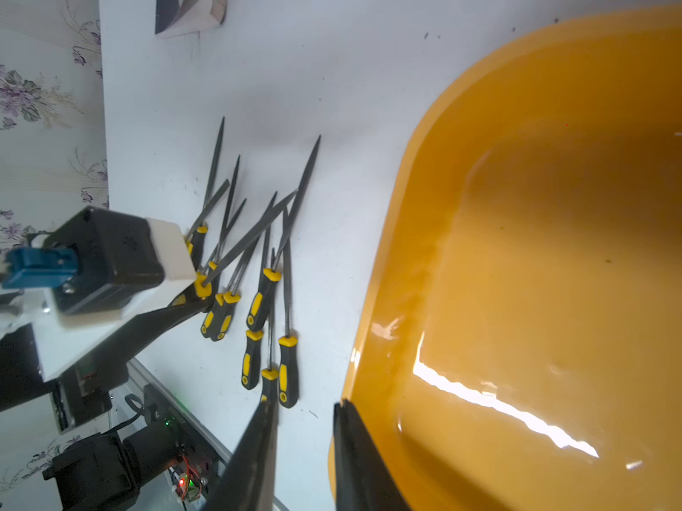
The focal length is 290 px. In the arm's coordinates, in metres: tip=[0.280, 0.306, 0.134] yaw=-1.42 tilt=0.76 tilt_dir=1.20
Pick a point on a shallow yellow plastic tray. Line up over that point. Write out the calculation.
Shallow yellow plastic tray: pixel (526, 380)
Spot straight below the gripper: (414, 324)
Gap right in the image: about 0.057 m
Gap up in the image: about -0.022 m
Image right, in the arm's axes = (cos(yaw), sin(yaw)) = (cos(-1.42), sin(-1.42)) = (0.150, -0.989)
Image up, in the arm's axes = (-sin(yaw), cos(yaw)) = (0.989, 0.150)
Move = gap right * image right + gap up * image up = 0.057 * (0.150, -0.989) + (-0.022) * (0.989, 0.150) = (-0.013, -0.060) m
New position = tip + move = (0.280, 0.306) + (-0.013, -0.060) = (0.267, 0.246) m
Length of the move = sqrt((-0.013)^2 + (-0.060)^2) = 0.061 m
Lined up to begin with (within 0.02 m)? 0.061 >= 0.02, so no
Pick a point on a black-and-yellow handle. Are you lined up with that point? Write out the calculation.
Black-and-yellow handle: pixel (287, 378)
Spot straight below the gripper: (414, 324)
Gap right in the image: about -0.110 m
Gap up in the image: about -0.074 m
Image right, in the arm's axes = (cos(yaw), sin(yaw)) = (cos(-1.42), sin(-1.42)) = (0.150, -0.989)
Image up, in the arm's axes = (-sin(yaw), cos(yaw)) = (0.989, 0.150)
Move = gap right * image right + gap up * image up = -0.110 * (0.150, -0.989) + (-0.074) * (0.989, 0.150) = (-0.090, 0.098) m
New position = tip + move = (0.280, 0.306) + (-0.090, 0.098) = (0.190, 0.404) m
Length of the move = sqrt((-0.090)^2 + 0.098^2) = 0.133 m
Lined up (within 0.02 m)? 0.133 >= 0.02, so no
